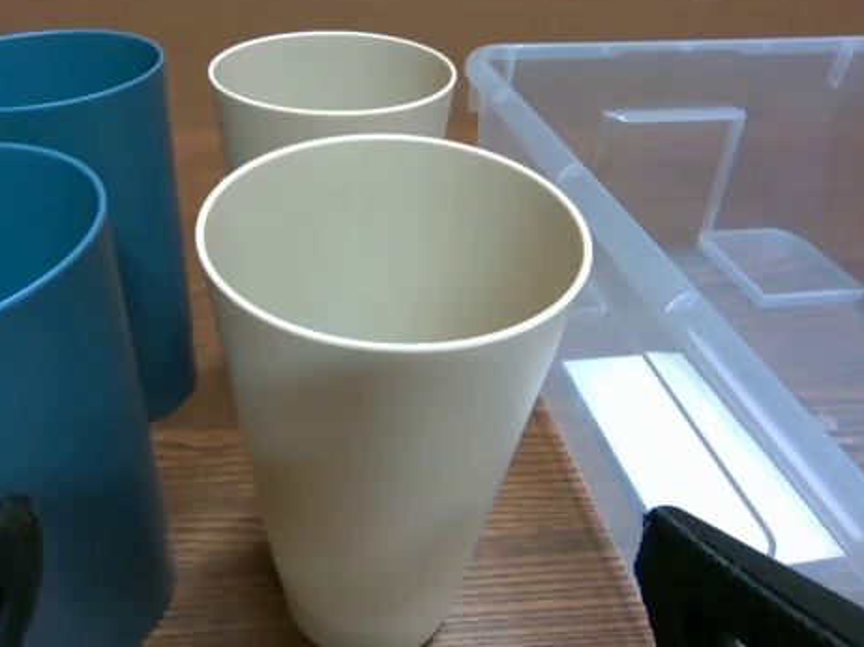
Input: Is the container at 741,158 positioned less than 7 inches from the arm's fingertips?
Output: No
